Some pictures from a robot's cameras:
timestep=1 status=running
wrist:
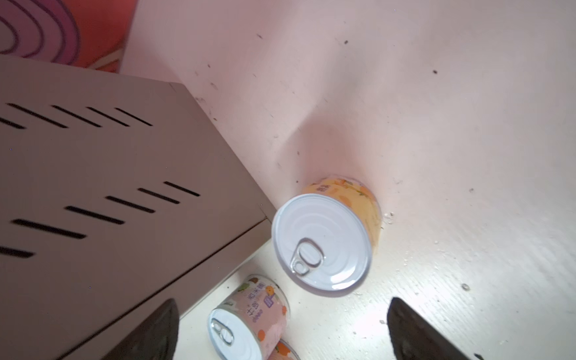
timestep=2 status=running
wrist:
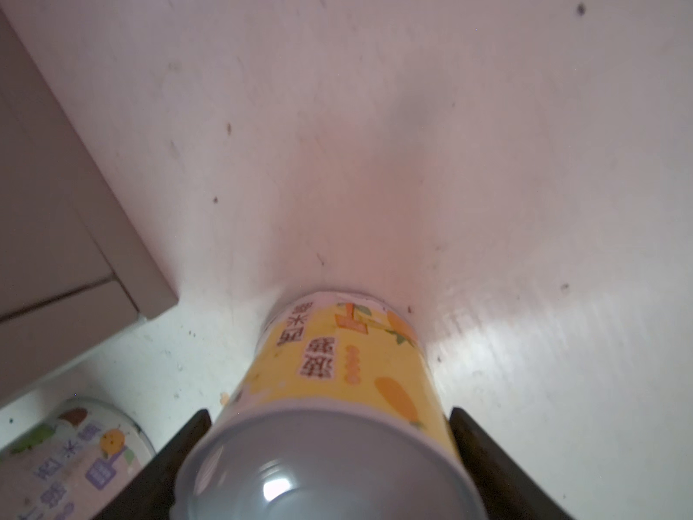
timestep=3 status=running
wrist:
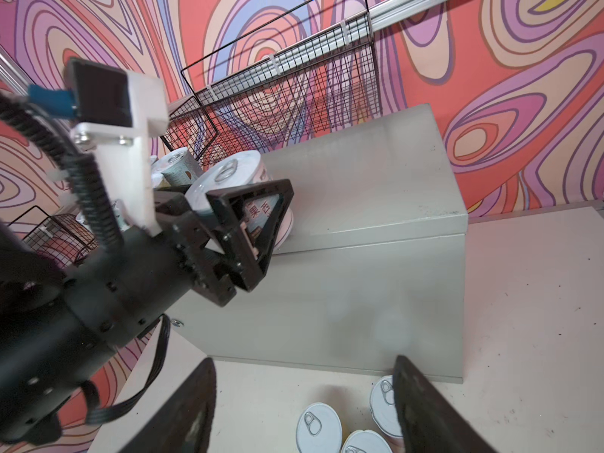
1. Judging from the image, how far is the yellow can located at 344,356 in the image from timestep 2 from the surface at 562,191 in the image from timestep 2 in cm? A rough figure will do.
9 centimetres
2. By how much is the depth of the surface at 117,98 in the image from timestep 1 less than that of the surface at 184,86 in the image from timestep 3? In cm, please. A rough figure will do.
38 centimetres
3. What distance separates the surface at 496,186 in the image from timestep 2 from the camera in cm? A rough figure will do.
11 centimetres
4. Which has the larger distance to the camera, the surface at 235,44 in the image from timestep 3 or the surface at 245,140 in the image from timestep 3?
the surface at 245,140 in the image from timestep 3
